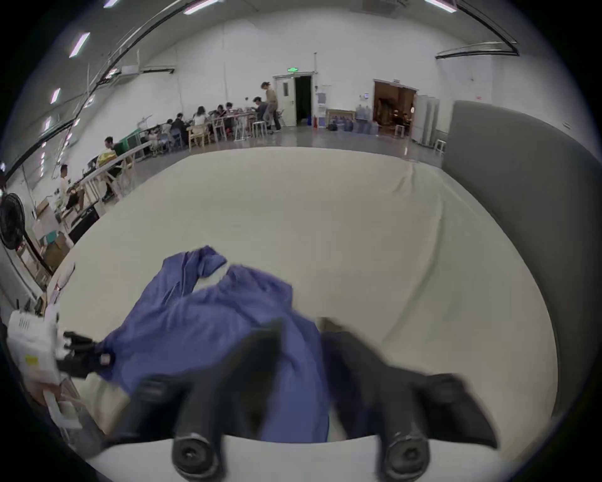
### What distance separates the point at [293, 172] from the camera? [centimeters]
71.6 cm

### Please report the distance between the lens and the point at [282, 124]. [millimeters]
5837 mm

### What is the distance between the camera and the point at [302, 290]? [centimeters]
30.1 cm

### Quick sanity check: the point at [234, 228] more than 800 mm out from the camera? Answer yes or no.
No

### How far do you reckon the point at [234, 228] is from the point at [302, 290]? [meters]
0.248 m

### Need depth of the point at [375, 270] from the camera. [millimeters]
327 mm

